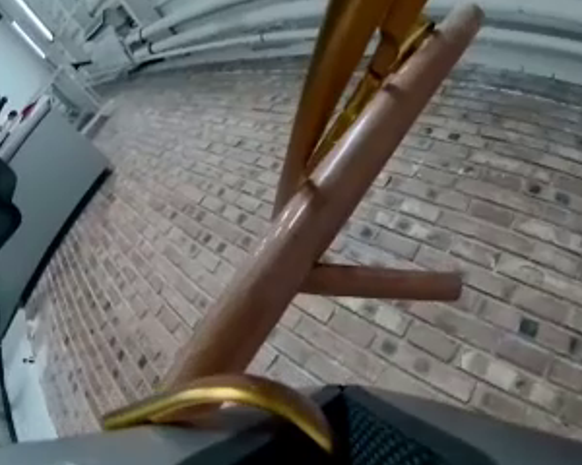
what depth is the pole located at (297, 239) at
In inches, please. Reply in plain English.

About 5.8 inches.

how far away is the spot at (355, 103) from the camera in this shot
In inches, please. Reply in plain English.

Around 8.1 inches.

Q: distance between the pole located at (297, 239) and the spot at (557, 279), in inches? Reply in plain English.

It's about 25.9 inches.

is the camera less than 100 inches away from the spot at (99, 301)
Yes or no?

Yes.

